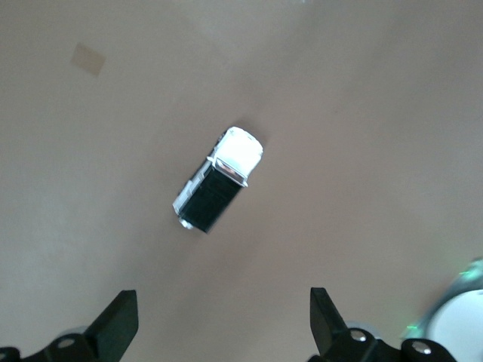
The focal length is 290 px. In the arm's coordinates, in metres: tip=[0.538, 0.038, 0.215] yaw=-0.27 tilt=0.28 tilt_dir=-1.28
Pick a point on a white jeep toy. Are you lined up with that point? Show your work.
White jeep toy: pixel (219, 179)
Going straight down, the gripper lands at: (210, 188)
Error right in the image ≈ 0.012 m
Error up in the image ≈ 0.010 m
Image right, in the arm's axes = (cos(yaw), sin(yaw)) = (cos(-0.27), sin(-0.27)) = (0.964, -0.267)
Image up, in the arm's axes = (-sin(yaw), cos(yaw)) = (0.267, 0.964)
Move = error right × image right + error up × image up = 0.012 × (0.964, -0.267) + 0.010 × (0.267, 0.964) = (0.014, 0.006) m
Goal = tip + move = (0.538, 0.038) + (0.014, 0.006) = (0.552, 0.044) m
Length of the move = √(0.014² + 0.006²) = 0.015 m
Lined up (within 0.02 m)? 0.015 < 0.02, so yes
